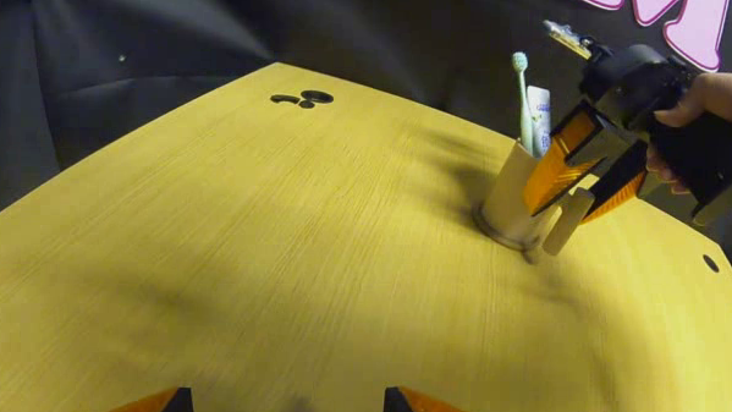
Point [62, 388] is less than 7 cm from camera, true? No
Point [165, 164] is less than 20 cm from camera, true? No
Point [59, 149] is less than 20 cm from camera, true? No
